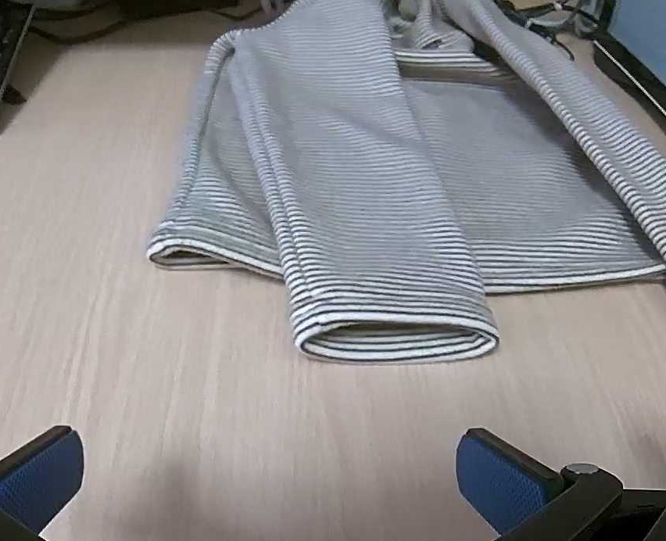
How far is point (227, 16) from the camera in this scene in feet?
1.560

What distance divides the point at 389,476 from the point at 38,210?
0.688 ft

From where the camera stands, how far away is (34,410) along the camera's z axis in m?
0.192

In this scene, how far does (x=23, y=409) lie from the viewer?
19.2 cm

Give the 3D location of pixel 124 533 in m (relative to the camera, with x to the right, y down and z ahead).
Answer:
(-0.066, 0.085, 0.168)

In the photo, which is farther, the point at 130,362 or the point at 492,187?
the point at 492,187

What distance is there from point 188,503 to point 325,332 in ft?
0.287

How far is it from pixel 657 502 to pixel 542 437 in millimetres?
139

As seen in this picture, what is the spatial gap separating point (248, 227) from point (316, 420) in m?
0.099

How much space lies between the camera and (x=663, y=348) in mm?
265

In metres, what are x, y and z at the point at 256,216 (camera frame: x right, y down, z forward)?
(-0.036, -0.026, 0.276)

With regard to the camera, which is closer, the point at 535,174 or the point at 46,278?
the point at 46,278

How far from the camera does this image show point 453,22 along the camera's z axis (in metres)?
0.447

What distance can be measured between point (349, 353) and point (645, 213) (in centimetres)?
19.5

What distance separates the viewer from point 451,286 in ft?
0.819

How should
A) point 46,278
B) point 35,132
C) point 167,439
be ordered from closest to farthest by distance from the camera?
point 167,439 → point 46,278 → point 35,132

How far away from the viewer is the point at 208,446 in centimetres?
19.6

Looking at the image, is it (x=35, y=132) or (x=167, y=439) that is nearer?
(x=167, y=439)

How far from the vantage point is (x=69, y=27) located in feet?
1.418

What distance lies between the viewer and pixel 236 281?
9.88 inches

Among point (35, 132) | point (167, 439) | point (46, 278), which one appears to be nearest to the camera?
point (167, 439)

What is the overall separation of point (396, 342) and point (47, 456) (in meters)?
0.156

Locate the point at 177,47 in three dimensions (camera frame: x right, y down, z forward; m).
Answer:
(-0.117, -0.175, 0.425)
